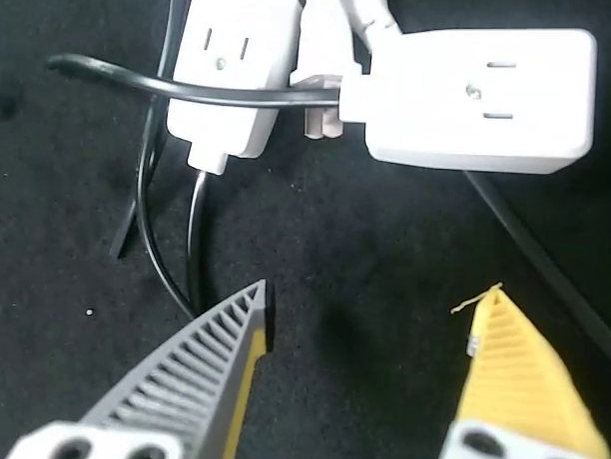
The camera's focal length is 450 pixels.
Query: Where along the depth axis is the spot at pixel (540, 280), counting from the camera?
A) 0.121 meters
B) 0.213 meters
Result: A)
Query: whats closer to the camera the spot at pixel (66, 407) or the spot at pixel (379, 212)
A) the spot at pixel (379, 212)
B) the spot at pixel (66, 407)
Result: A)
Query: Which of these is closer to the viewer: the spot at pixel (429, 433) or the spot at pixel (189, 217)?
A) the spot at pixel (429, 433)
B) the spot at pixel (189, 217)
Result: A)
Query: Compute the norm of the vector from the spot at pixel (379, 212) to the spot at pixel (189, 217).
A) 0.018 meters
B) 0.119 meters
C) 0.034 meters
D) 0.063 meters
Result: D)
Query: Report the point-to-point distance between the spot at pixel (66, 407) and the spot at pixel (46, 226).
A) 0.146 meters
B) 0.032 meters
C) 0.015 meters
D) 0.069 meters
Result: D)
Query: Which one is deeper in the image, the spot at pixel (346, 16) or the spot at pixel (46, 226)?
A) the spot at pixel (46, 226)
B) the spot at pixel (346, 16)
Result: A)
